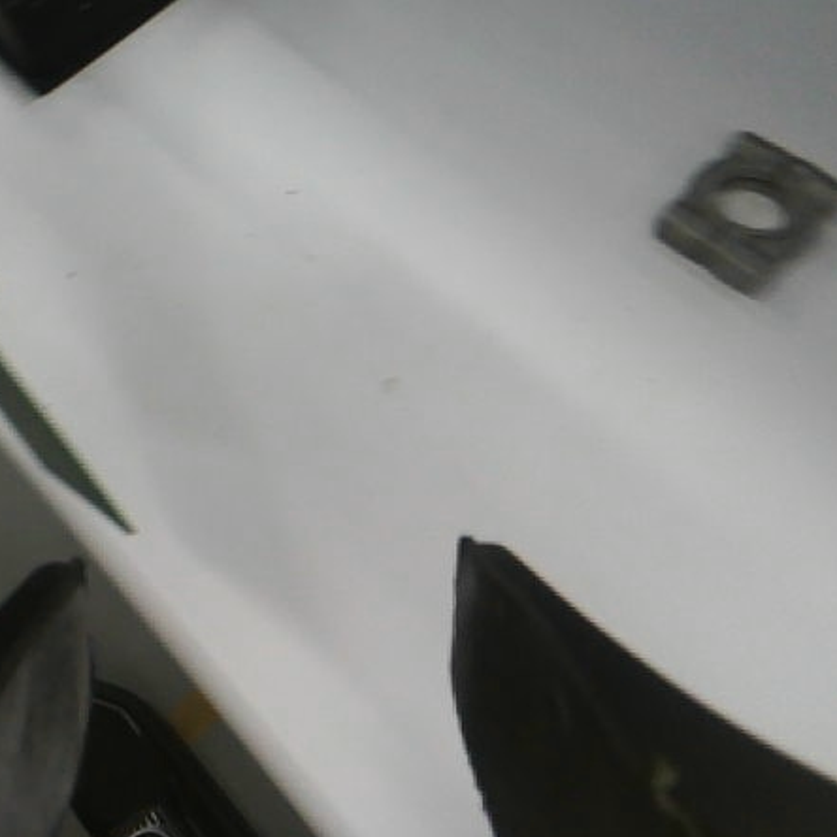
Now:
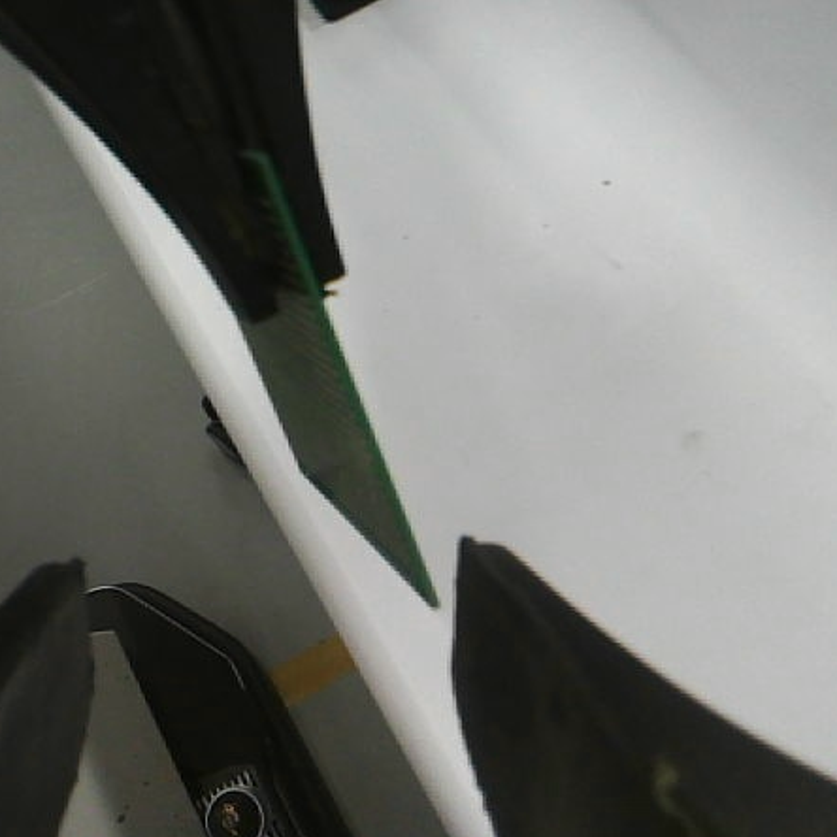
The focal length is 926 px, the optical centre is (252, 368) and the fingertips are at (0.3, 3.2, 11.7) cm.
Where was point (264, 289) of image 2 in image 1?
out of view
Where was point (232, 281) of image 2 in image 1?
out of view
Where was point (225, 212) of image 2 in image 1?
out of view
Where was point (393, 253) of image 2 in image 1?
[123, 279]
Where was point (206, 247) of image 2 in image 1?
out of view
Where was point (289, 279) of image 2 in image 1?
out of view
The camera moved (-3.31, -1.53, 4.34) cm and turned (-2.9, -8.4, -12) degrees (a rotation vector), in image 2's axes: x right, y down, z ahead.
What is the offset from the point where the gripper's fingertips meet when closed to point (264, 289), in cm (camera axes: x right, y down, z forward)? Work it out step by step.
Same point in image 1: out of view, so can't triangulate
Depth ≈ 13.7 cm
Right of the camera = (x − centre x) × depth ÷ focal length = (264 − 252) × 13.7 ÷ 926 = 0.2 cm
Down from the camera = (y − centre y) × depth ÷ focal length = (289 − 368) × 13.7 ÷ 926 = -1.2 cm
From the fingertips = (right, down, depth) − fingertips = (0.2, -1.2, 13.7) − (0.3, 3.2, 11.7) = (-0.1, -4.4, 2.0) cm
Between the fingers? no
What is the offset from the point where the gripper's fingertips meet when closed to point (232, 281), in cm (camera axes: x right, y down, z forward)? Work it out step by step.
Same point in image 1: out of view, so can't triangulate
Depth ≈ 13.6 cm
Right of the camera = (x − centre x) × depth ÷ focal length = (232 − 252) × 13.6 ÷ 926 = -0.3 cm
Down from the camera = (y − centre y) × depth ÷ focal length = (281 − 368) × 13.6 ÷ 926 = -1.3 cm
From the fingertips = (right, down, depth) − fingertips = (-0.3, -1.3, 13.6) − (0.3, 3.2, 11.7) = (-0.6, -4.5, 1.9) cm
Between the fingers? no
